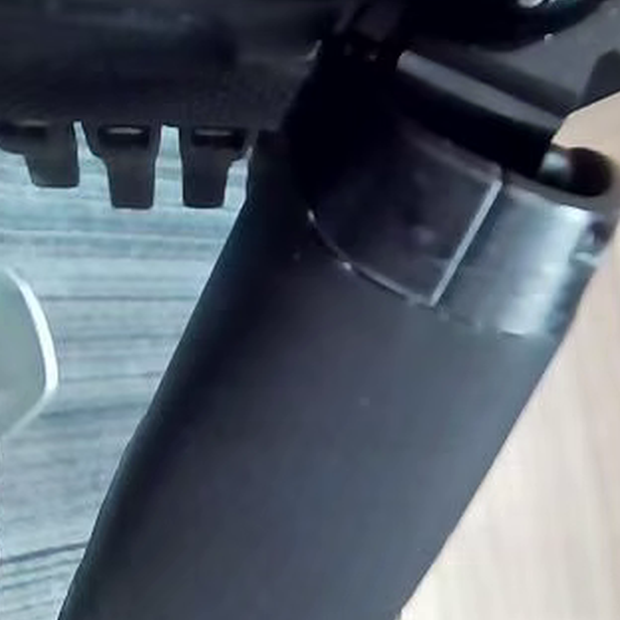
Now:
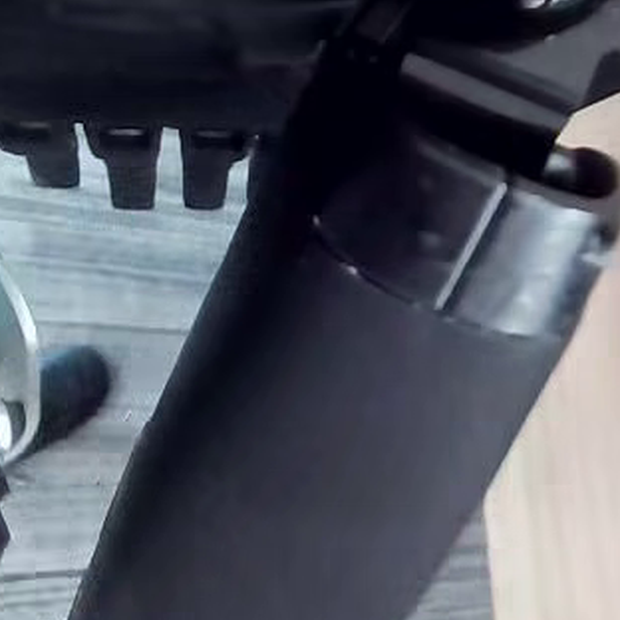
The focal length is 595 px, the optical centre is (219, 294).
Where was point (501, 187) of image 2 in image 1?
on the gripper
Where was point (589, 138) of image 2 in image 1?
hidden
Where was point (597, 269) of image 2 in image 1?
on the gripper
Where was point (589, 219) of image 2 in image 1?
on the gripper
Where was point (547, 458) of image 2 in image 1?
hidden
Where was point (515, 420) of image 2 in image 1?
on the gripper
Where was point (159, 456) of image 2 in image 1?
on the gripper
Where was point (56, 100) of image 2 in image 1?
on the gripper
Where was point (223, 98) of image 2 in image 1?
on the gripper
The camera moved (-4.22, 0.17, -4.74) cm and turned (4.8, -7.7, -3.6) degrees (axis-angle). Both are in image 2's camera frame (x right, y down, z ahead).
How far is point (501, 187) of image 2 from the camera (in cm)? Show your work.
In image 1: it moves with the camera, so can't triangulate
Estimated depth ≈ 4.6 cm
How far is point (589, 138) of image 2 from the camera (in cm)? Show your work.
In image 1: hidden, so can't triangulate
Estimated depth ≈ 46.8 cm
